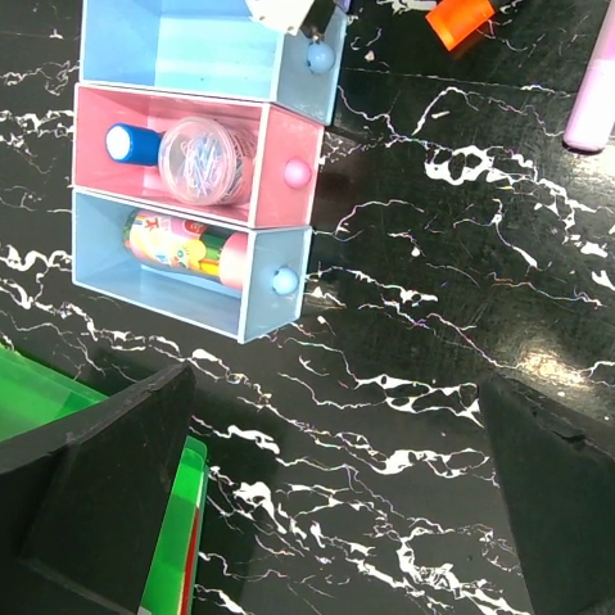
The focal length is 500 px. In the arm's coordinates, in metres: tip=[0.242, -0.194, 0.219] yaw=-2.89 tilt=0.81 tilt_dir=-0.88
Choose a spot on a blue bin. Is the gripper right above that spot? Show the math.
Blue bin: at (202, 46)
Where the gripper would land: (465, 300)
Gap right in the picture ≈ -0.208 m
Gap up in the picture ≈ 0.188 m
Picture right, in the arm's axes = (cos(yaw), sin(yaw)) = (cos(-2.89), sin(-2.89)) = (-0.969, -0.249)
Picture up, in the arm's axes = (-sin(yaw), cos(yaw)) = (0.249, -0.969)
Move = gap right × picture right + gap up × picture up = -0.208 × (-0.969, -0.249) + 0.188 × (0.249, -0.969) = (0.248, -0.130) m
Target = tip + move = (0.242, -0.194) + (0.248, -0.130) = (0.490, -0.324) m
Length of the move = √(0.248² + (-0.130)²) = 0.280 m
Lined up (within 0.02 m)? 0.280 ≥ 0.02, so no
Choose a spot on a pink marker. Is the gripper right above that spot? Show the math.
Pink marker: at (610, 91)
Where the gripper would land: (465, 300)
Gap right in the picture ≈ 0.078 m
Gap up in the picture ≈ 0.121 m
Picture right, in the arm's axes = (cos(yaw), sin(yaw)) = (cos(-2.89), sin(-2.89)) = (-0.969, -0.249)
Picture up, in the arm's axes = (-sin(yaw), cos(yaw)) = (0.249, -0.969)
Move = gap right × picture right + gap up × picture up = 0.078 × (-0.969, -0.249) + 0.121 × (0.249, -0.969) = (-0.045, -0.137) m
Target = tip + move = (0.242, -0.194) + (-0.045, -0.137) = (0.197, -0.331) m
Length of the move = √((-0.045)² + (-0.137)²) = 0.144 m
Lined up (within 0.02 m)? 0.144 ≥ 0.02, so no
